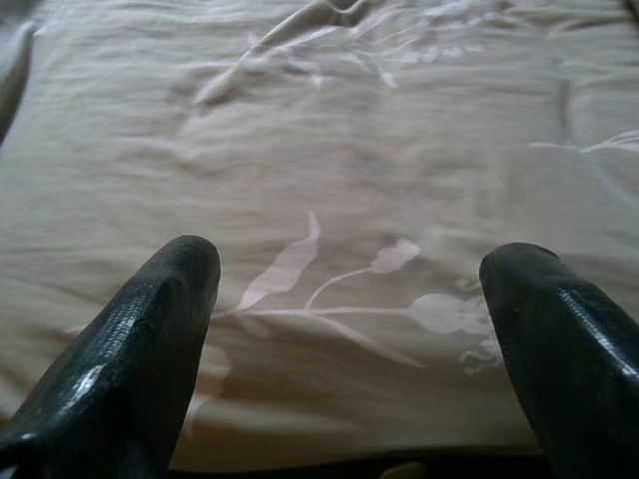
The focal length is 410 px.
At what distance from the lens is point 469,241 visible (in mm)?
209

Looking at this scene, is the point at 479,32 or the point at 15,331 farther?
the point at 479,32

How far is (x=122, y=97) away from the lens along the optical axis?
273mm

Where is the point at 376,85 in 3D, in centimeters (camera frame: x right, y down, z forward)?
(3.7, -10.4, 27.3)

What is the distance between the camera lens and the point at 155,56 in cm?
29.2

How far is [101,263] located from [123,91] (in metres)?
0.132

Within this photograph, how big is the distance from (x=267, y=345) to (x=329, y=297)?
0.126 ft

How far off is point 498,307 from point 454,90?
0.215 m

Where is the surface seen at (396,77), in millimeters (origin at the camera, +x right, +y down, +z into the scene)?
(51, -110, 276)

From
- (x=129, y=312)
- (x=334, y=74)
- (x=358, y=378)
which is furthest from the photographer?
(x=334, y=74)

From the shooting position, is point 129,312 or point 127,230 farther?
point 127,230

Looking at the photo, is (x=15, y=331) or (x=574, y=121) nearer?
(x=15, y=331)

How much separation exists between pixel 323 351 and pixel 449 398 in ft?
0.216

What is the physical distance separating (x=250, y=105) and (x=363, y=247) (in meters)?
0.127

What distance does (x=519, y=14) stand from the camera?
0.994 ft

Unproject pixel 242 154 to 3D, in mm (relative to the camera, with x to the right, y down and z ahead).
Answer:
(-49, -51, 246)

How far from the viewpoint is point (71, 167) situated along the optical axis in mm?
245

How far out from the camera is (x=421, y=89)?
0.884 ft

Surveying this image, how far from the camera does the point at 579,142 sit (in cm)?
24.0

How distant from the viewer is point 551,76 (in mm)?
270

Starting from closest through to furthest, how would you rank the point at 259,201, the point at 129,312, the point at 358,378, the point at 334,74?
the point at 129,312 → the point at 358,378 → the point at 259,201 → the point at 334,74

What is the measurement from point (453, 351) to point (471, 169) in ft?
0.346

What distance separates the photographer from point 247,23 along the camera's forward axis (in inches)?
12.12
